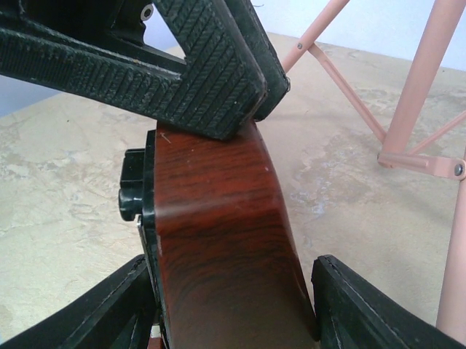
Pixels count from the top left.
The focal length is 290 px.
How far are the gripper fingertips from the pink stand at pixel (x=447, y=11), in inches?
approximately 8.8 in
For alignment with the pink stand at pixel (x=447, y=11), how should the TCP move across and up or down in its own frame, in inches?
right by 5.6 in, then up by 3.4 in
